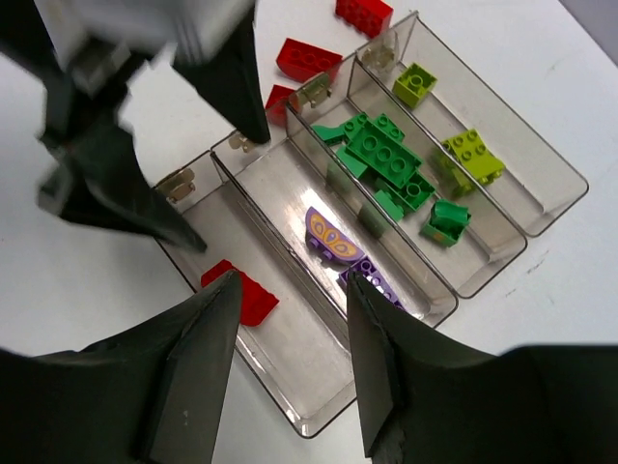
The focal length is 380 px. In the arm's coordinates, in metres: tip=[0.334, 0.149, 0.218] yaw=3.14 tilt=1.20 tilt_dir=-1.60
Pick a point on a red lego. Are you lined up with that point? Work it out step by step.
Red lego: at (258, 302)
Spot straight below the gripper: (289, 324)
Offset right in the image ≈ -0.027 m
Offset up in the image ≈ 0.016 m
Image right, in the arm's axes = (cos(yaw), sin(yaw)) = (cos(3.14), sin(3.14)) = (-1.000, 0.002)
Image up, in the arm's axes = (-sin(yaw), cos(yaw)) = (-0.002, -1.000)
Move = offset right × image right + offset up × image up = -0.027 × (-1.000, 0.002) + 0.016 × (-0.002, -1.000) = (0.027, -0.016) m
Goal = tip + move = (0.334, 0.149) + (0.027, -0.016) = (0.361, 0.133) m
Distance to move = √(0.027² + (-0.016)²) = 0.031 m
Lined up (within 0.02 m)? 0.031 ≥ 0.02, so no
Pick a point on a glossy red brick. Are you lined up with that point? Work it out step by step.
Glossy red brick: at (370, 16)
Spot straight below the gripper: (289, 324)
Offset right in the image ≈ 0.079 m
Offset up in the image ≈ 0.320 m
Image right, in the arm's axes = (cos(yaw), sin(yaw)) = (cos(3.14), sin(3.14)) = (-1.000, 0.002)
Image up, in the arm's axes = (-sin(yaw), cos(yaw)) = (-0.002, -1.000)
Move = offset right × image right + offset up × image up = 0.079 × (-1.000, 0.002) + 0.320 × (-0.002, -1.000) = (-0.080, -0.320) m
Goal = tip + move = (0.334, 0.149) + (-0.080, -0.320) = (0.254, -0.171) m
Distance to move = √((-0.080)² + (-0.320)²) = 0.330 m
Lined up (within 0.02 m)? 0.330 ≥ 0.02, so no
